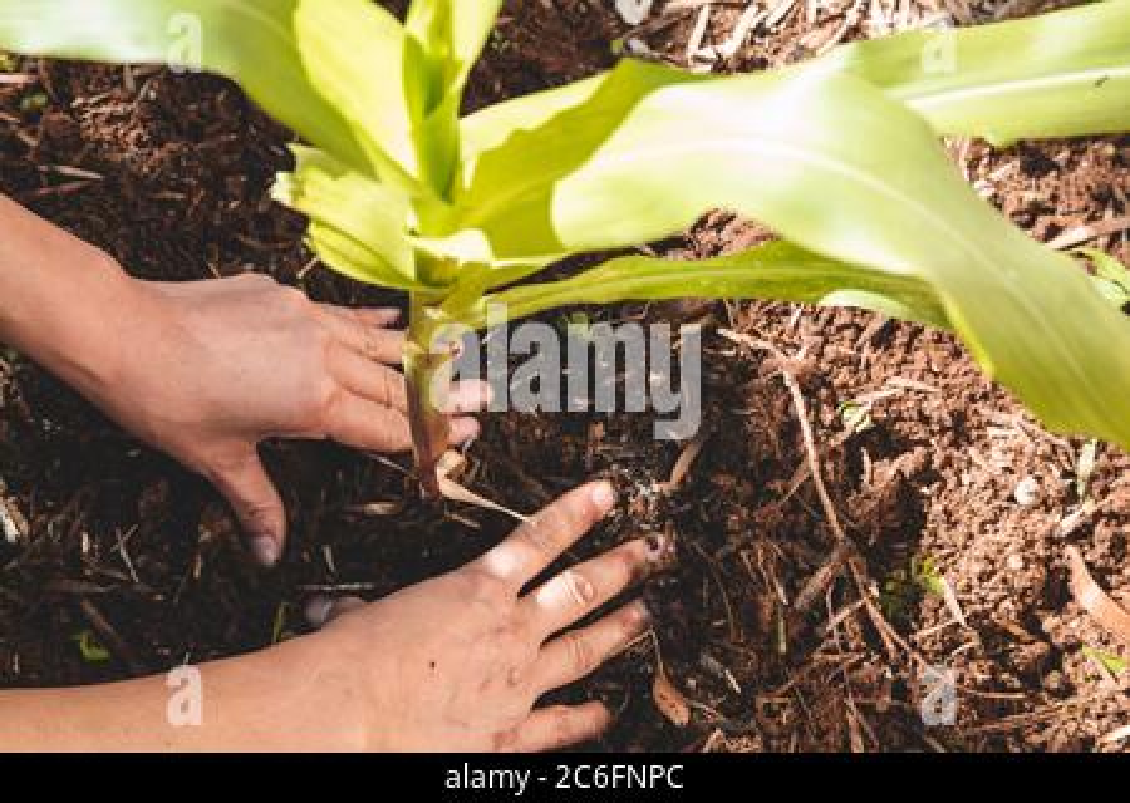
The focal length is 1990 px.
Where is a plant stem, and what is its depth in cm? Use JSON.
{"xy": [428, 392], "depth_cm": 85.2}
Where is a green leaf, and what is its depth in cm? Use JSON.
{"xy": [726, 284], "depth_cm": 80.7}
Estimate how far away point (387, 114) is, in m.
0.760
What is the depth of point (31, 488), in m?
0.954
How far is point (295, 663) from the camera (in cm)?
90.4
